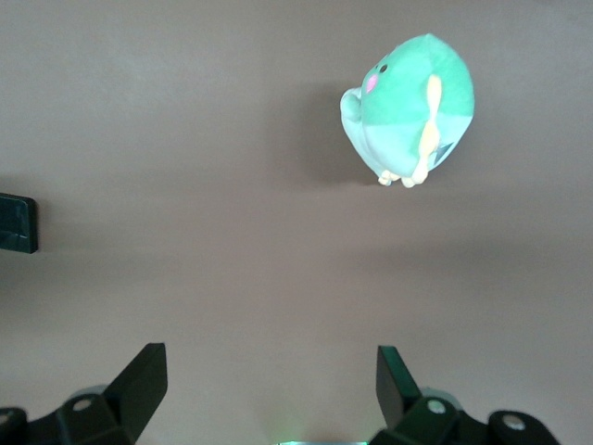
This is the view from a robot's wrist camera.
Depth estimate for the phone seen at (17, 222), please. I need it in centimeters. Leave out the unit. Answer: 51.9
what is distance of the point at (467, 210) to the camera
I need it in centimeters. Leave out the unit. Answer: 51.1
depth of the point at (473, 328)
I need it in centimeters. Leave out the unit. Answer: 56.1
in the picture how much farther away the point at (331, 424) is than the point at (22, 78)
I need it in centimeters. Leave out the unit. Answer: 14.1
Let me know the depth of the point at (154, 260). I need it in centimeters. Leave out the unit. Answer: 54.4
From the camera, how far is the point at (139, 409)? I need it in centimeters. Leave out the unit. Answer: 12.5
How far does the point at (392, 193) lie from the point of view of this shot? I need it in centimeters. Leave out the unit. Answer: 50.7
